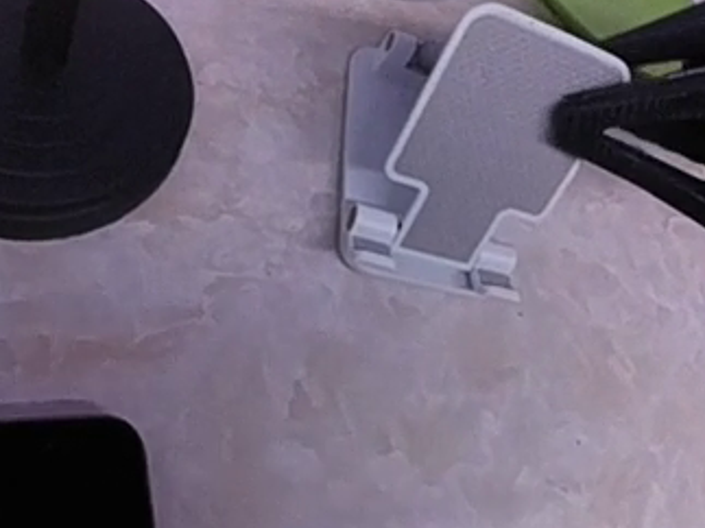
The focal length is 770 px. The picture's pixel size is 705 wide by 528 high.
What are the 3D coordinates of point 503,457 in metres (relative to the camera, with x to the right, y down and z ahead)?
(0.054, 0.069, 0.268)

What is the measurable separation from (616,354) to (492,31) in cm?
15.8

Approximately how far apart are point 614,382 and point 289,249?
14.6cm

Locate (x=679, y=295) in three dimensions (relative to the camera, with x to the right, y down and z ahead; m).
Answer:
(0.158, 0.013, 0.351)

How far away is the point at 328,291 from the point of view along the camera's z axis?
0.27 meters

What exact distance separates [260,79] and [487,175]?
0.340ft

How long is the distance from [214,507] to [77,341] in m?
0.07

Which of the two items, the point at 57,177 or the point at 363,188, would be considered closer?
the point at 57,177

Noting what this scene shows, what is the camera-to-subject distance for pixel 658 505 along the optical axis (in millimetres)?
286

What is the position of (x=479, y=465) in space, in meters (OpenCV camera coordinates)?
(0.044, 0.071, 0.262)

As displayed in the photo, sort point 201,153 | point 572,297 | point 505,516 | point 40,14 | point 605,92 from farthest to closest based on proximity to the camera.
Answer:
point 572,297 > point 201,153 > point 505,516 > point 605,92 > point 40,14

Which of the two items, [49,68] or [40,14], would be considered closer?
[40,14]

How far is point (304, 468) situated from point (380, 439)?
30 millimetres

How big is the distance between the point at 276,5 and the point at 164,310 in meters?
0.15

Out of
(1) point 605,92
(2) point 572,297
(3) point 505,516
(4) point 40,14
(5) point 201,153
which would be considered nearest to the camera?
(4) point 40,14

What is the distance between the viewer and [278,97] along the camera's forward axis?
303 mm

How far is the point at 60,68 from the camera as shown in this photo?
9.42 inches

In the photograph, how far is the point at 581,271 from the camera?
0.33 m

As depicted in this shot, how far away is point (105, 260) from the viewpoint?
242 mm

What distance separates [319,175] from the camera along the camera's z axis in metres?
0.29

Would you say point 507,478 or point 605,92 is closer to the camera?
point 605,92

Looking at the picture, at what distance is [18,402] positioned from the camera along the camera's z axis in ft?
0.69

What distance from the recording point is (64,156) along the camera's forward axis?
0.761 feet
